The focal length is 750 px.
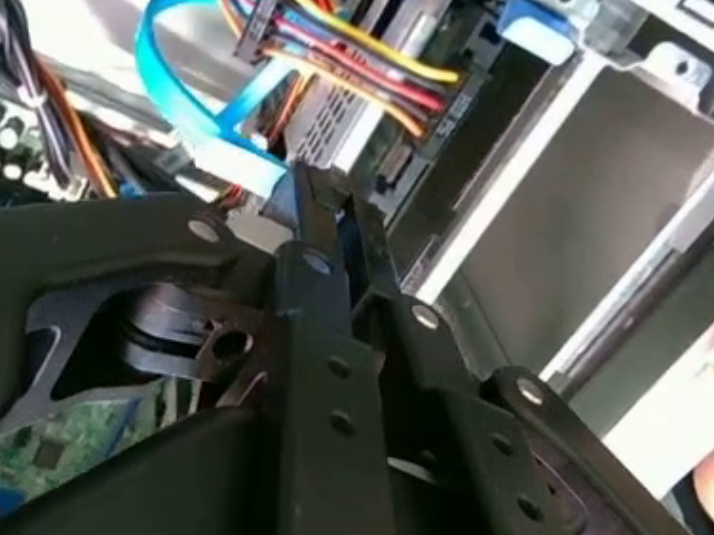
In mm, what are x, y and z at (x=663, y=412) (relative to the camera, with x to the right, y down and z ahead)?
(187, 89, 484)

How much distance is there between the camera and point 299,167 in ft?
0.517

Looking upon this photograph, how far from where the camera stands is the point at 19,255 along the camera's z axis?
8.5 cm

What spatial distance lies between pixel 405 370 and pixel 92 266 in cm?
4.9

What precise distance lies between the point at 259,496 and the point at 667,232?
0.155 metres

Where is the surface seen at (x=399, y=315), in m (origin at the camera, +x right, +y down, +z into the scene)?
(0.007, 0.008, 0.125)

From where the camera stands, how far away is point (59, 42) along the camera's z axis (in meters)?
0.305

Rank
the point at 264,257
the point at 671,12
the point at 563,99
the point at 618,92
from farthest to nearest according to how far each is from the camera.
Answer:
the point at 618,92, the point at 563,99, the point at 671,12, the point at 264,257

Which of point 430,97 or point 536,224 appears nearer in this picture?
point 430,97

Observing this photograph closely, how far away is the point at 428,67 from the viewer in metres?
0.175

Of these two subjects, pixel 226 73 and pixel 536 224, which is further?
pixel 226 73

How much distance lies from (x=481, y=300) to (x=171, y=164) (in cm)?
13.2

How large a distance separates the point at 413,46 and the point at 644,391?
4.51 inches

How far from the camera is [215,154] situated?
0.524 feet

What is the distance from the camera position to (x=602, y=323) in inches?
8.32

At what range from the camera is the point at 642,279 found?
0.674ft

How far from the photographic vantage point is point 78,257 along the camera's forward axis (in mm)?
90

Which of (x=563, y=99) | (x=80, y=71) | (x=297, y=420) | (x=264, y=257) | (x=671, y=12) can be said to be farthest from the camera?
(x=80, y=71)

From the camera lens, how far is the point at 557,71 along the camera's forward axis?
0.618 ft

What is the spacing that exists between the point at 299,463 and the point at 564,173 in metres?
0.230

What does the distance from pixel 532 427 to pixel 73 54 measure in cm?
26.9

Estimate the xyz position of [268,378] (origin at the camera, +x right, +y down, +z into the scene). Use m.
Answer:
(-0.011, 0.014, 0.094)

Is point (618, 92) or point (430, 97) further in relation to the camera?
point (618, 92)
